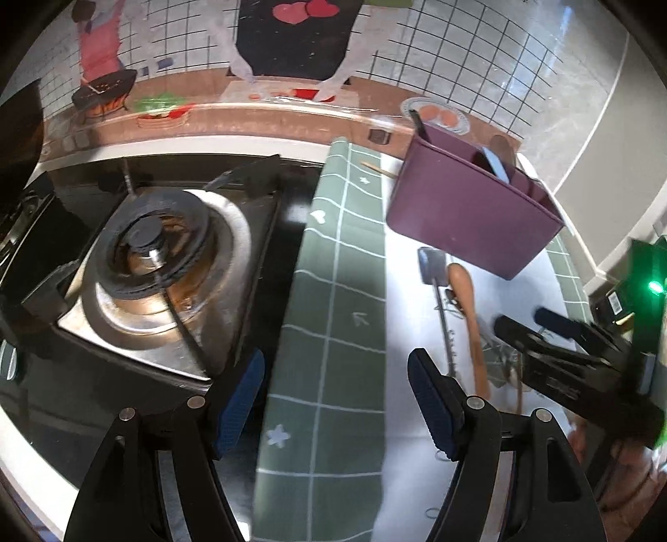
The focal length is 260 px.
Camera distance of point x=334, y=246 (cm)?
Point x=334, y=246 sits about 22.7 centimeters away.
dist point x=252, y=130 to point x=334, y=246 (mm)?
Approximately 265 millimeters.
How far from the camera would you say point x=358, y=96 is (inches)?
Approximately 11.8 inches.
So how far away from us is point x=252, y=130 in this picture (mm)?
337 millimeters.
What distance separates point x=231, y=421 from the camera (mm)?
71 millimeters.
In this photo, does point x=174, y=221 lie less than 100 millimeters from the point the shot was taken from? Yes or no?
no
